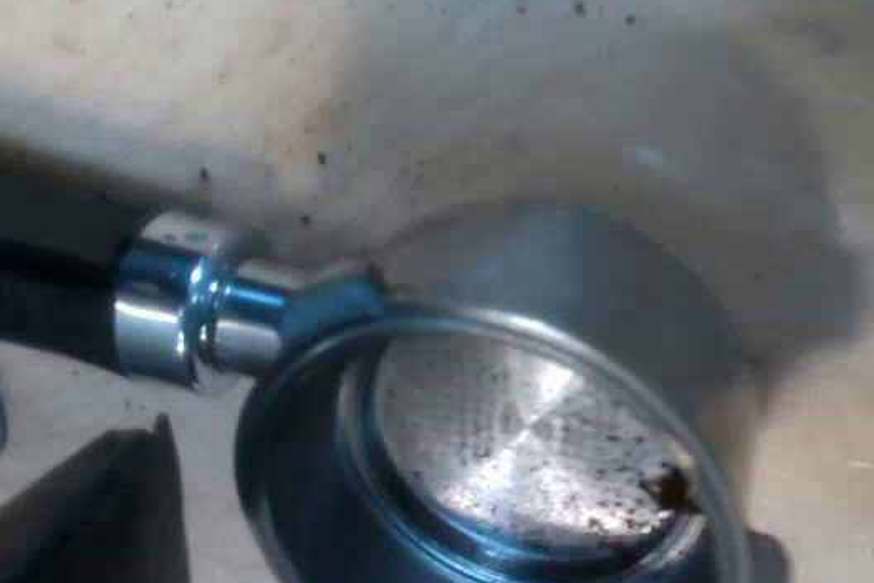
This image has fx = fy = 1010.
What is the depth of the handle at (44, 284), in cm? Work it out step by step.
Physical span ≈ 2.4 cm
Endpoints: (34, 347), (60, 187)
Span in the image = sqrt((60 - 34)^2 + (347 - 187)^2) = 162 px
Depth = focal length * physical span / span in the image = 1010 * 2.4 / 162 = 15.0 cm
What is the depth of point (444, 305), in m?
0.10
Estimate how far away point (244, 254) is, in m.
0.14
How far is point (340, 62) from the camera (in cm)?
14.0
